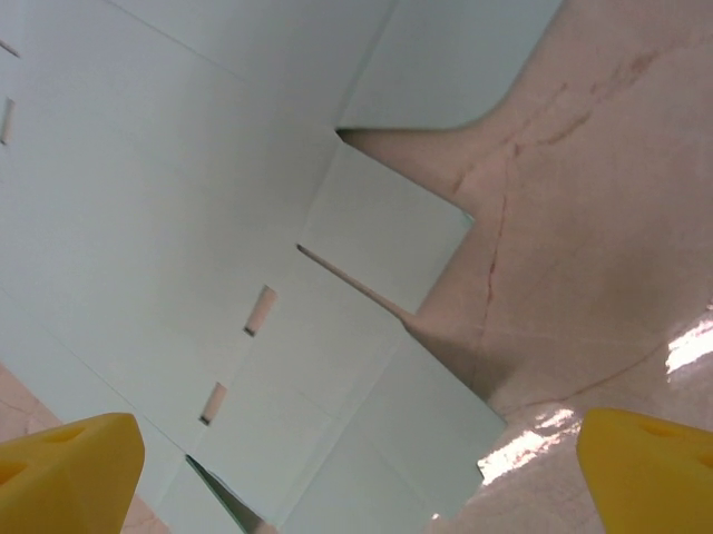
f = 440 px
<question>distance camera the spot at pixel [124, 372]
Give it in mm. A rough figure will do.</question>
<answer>184 mm</answer>
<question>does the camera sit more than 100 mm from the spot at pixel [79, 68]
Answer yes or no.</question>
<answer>yes</answer>
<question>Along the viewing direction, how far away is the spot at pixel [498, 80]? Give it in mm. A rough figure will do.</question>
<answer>115 mm</answer>
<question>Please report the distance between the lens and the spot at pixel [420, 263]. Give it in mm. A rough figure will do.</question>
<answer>130 mm</answer>
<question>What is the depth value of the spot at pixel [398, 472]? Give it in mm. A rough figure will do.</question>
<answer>141 mm</answer>
